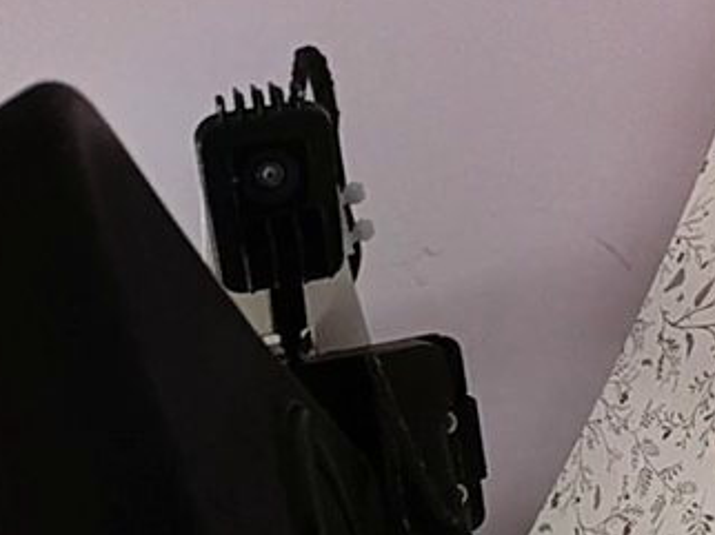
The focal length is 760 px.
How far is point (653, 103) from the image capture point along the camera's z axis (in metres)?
0.741

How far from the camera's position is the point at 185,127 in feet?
2.386

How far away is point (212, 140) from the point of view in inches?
7.85

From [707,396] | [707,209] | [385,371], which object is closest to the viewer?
[385,371]

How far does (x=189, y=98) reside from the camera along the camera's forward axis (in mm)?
726

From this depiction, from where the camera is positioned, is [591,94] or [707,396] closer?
[707,396]

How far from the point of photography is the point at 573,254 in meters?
0.748

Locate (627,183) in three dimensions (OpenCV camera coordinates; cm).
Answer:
(27.6, -9.0, 74.5)

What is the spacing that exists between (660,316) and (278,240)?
1.689 ft

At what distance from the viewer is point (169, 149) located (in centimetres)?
72.8

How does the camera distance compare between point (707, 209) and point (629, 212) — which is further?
point (629, 212)

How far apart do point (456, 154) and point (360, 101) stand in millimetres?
107

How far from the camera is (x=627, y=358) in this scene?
669 millimetres

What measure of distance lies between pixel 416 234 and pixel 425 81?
0.152m

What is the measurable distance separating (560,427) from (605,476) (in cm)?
15.2

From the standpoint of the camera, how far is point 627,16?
0.735 metres

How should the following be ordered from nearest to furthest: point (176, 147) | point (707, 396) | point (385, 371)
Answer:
point (385, 371)
point (707, 396)
point (176, 147)

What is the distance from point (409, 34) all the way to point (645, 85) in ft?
0.820

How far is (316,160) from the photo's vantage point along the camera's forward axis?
20.5 cm

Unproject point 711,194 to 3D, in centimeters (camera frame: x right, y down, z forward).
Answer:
(31.9, -7.1, 63.4)

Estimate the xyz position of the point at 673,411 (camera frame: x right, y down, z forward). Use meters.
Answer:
(0.245, 0.108, 0.543)

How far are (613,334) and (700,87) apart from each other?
0.283 m

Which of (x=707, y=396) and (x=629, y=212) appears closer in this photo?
(x=707, y=396)
